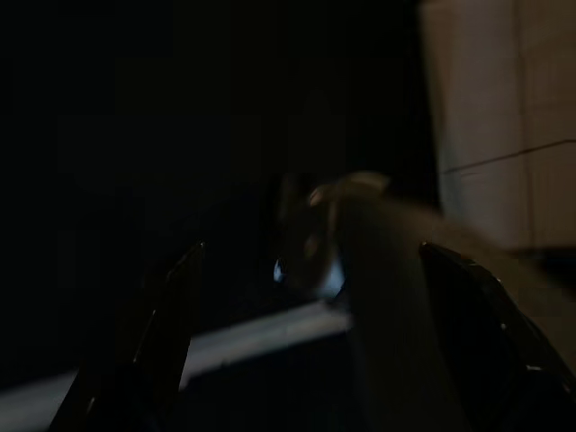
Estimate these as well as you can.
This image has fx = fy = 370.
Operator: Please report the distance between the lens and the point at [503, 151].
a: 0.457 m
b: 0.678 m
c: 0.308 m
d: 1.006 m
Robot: b: 0.678 m
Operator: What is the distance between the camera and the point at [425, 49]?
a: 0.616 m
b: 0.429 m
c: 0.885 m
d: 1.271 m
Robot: a: 0.616 m
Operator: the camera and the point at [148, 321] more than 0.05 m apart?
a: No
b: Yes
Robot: b: Yes
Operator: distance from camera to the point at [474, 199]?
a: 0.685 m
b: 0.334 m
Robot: a: 0.685 m
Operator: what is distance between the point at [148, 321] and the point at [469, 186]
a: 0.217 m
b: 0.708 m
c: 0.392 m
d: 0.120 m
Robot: b: 0.708 m
